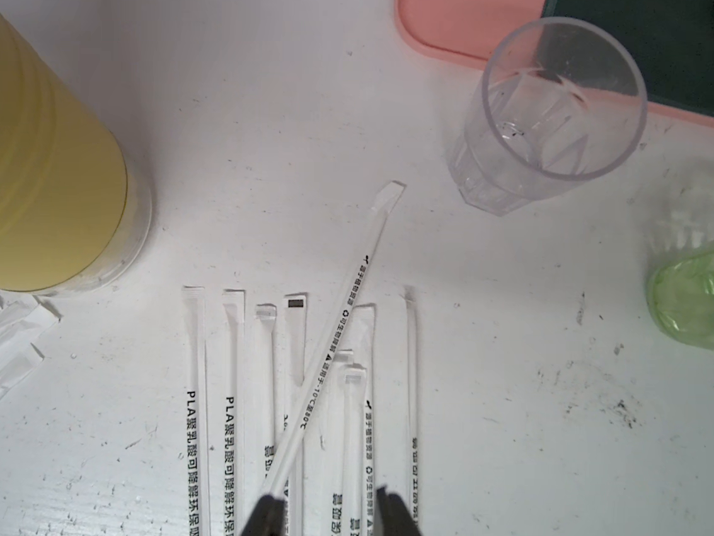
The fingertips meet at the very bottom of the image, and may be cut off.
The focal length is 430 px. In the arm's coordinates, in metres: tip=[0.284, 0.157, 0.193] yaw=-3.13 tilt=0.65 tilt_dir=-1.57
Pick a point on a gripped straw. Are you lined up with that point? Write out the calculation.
Gripped straw: at (387, 197)
Going straight down, the gripper lands at: (323, 413)
Gap right in the image ≈ 0.043 m
Gap up in the image ≈ 0.137 m
Image right, in the arm's axes = (cos(yaw), sin(yaw)) = (cos(-3.13), sin(-3.13)) = (-1.000, -0.012)
Image up, in the arm's axes = (-sin(yaw), cos(yaw)) = (0.012, -1.000)
Move = gap right × image right + gap up × image up = 0.043 × (-1.000, -0.012) + 0.137 × (0.012, -1.000) = (-0.041, -0.138) m
Goal = tip + move = (0.284, 0.157) + (-0.041, -0.138) = (0.243, 0.019) m
Length of the move = √((-0.041)² + (-0.138)²) = 0.144 m
Lined up (within 0.02 m)? 0.144 ≥ 0.02, so no
